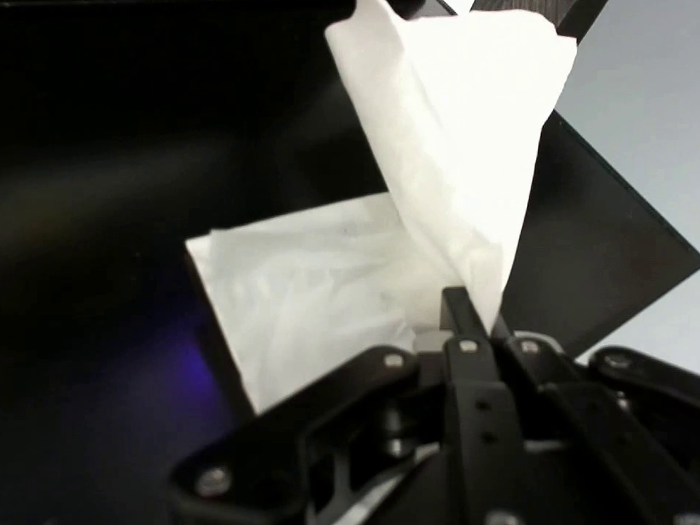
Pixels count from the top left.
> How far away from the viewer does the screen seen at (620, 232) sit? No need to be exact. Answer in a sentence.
The screen seen at (620, 232) sits about 24 cm away.
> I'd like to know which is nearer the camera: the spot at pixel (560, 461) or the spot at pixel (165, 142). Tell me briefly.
The spot at pixel (560, 461), it seems.
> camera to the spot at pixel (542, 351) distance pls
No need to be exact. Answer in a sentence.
The spot at pixel (542, 351) sits about 12 cm away.
